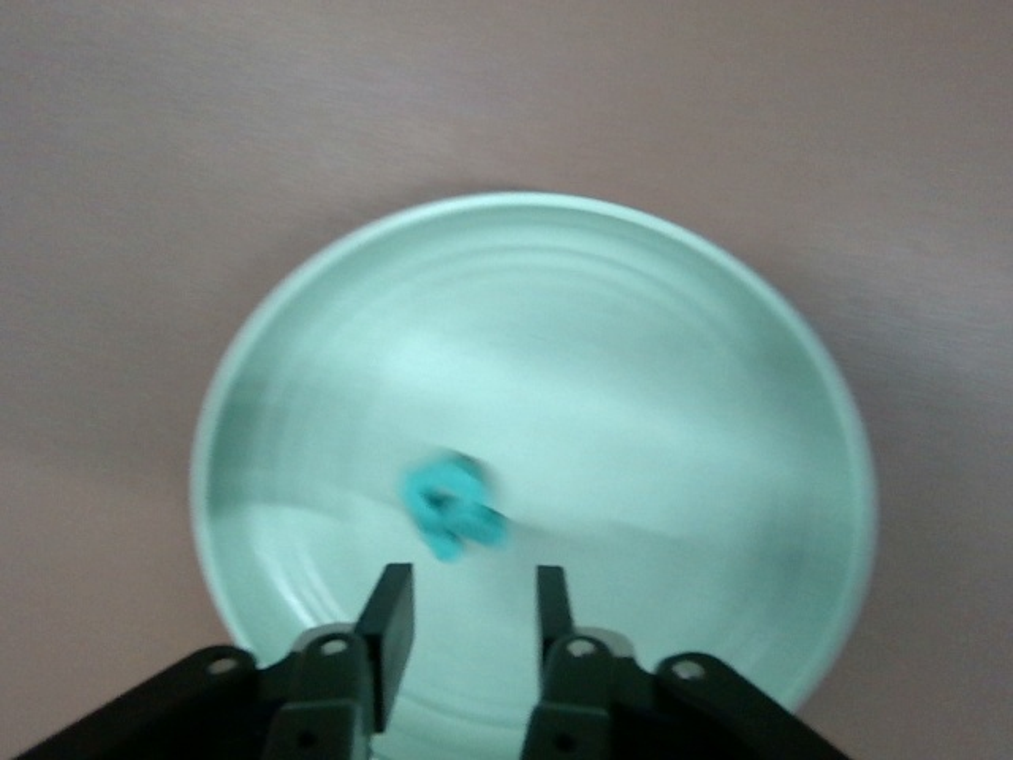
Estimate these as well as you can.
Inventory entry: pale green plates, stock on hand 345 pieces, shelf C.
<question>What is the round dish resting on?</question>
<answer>A plain brownish-grey surface.</answer>
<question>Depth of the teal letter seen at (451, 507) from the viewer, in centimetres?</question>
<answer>19.8 centimetres</answer>
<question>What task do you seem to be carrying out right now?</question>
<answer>I seem to be either picking up a small item or setting one down with my gripper.</answer>
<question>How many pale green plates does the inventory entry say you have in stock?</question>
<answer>The entry lists 345 pieces in stock.</answer>
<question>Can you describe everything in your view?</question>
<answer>A pale green round plate sits on a plain brownish-grey surface, with a small, blurry teal object lying on it. The two black fingers of my gripper reach in from the bottom edge, open and pointing toward the object. The whole picture is a little blurred.</answer>
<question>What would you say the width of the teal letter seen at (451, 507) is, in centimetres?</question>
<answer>2.7 centimetres</answer>
